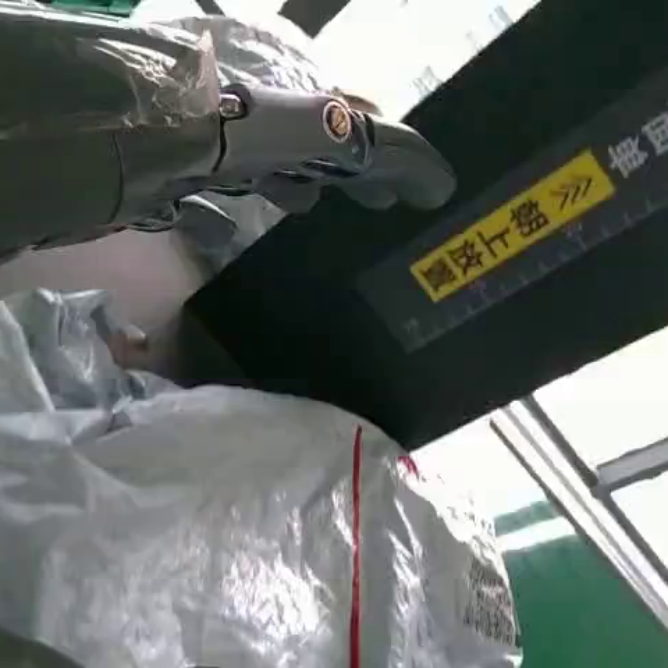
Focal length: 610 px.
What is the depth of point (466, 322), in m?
0.274
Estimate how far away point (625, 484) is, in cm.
186.2
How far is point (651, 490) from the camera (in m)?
1.857
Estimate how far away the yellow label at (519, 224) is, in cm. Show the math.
Real size ≈ 8.5 cm
Edge pixels: (423, 288), (602, 170)
Apparent size = √((602 - 423)² + (288 - 170)²) = 214 px
Depth = focal length × real size / apparent size = 610 × 8.5 / 214 = 24.2 cm
